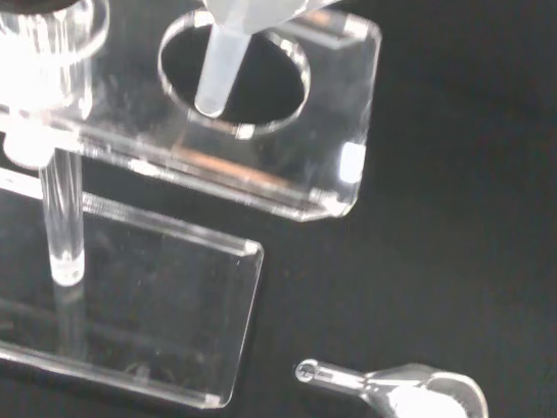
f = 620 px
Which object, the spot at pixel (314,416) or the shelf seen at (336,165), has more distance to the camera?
The spot at pixel (314,416).
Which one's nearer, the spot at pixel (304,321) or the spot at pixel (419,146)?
The spot at pixel (304,321).
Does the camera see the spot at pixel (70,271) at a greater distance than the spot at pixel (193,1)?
Yes.
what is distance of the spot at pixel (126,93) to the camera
~17.4 cm.
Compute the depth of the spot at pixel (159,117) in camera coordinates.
~17.3 cm.
